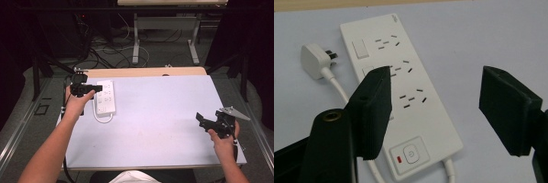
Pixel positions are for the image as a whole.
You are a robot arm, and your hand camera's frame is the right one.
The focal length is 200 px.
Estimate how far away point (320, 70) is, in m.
0.238
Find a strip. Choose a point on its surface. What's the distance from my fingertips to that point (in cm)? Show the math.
Where the fingertips would meet: at (441, 83), depth ≈ 11.2 cm
Strip: at (399, 94), depth ≈ 24.1 cm
Forward = object depth - fingertip depth = 24.1 - 11.2 = 12.9 cm
Right of the fingertips ≈ -3.9 cm
Down from the fingertips ≈ 1.5 cm
Distance = √(forward² + right² + down²) = √(12.9² + (-3.9)² + 1.5²) = 13.6 cm
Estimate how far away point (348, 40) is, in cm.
26.2
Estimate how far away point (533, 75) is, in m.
0.326
